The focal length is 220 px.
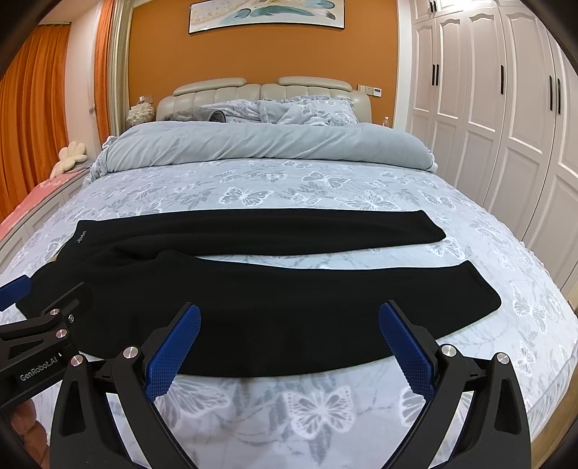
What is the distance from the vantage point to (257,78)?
5.113ft

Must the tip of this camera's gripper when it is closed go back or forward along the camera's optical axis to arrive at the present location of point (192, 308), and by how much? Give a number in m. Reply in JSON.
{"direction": "back", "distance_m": 0.025}

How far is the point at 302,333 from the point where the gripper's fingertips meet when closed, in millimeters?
130

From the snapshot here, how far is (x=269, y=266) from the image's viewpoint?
0.325 metres

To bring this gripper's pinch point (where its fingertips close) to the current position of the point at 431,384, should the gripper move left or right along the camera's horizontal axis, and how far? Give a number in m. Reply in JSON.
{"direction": "right", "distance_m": 0.049}

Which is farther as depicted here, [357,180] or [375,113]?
[375,113]

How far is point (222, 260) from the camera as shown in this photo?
35.0 cm

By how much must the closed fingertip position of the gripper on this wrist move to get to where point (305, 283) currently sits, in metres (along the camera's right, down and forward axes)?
(0.020, 0.019, 0.172)

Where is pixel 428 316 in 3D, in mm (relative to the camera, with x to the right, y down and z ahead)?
(186, 99, 248)

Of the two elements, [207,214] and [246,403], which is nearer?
[246,403]

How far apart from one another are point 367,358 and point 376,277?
12.8 centimetres

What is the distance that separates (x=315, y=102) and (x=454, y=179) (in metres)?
1.201

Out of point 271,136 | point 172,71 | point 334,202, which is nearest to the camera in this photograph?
point 334,202

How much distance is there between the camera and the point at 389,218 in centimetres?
46.3

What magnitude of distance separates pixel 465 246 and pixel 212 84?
6.542 ft

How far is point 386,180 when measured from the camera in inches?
28.04

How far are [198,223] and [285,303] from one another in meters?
0.230

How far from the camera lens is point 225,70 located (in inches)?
58.69

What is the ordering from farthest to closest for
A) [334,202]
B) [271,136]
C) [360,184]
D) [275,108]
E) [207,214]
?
[275,108]
[271,136]
[360,184]
[334,202]
[207,214]

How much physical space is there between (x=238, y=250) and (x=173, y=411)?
262 millimetres

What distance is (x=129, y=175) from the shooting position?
80.1 cm

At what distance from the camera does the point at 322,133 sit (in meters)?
0.854

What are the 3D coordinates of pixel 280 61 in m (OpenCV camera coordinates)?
(-0.091, -1.585, 1.480)

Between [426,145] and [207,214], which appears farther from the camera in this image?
[426,145]

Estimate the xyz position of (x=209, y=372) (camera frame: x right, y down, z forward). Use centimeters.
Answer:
(-8.5, 13.6, 19.6)

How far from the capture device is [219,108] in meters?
1.188

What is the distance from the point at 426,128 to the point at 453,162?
1.657ft
